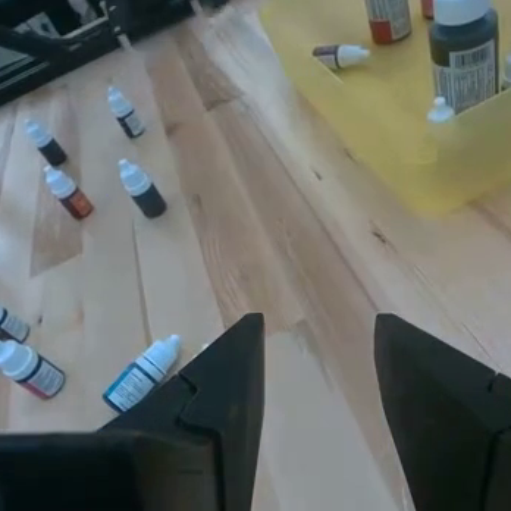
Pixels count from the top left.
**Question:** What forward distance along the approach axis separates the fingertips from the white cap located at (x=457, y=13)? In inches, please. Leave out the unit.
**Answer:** 6.6

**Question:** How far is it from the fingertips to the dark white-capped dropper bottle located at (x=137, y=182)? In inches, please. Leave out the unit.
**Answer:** 10.3

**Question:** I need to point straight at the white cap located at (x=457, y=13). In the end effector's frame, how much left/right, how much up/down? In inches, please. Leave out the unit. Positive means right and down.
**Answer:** [+3.2, -3.3]

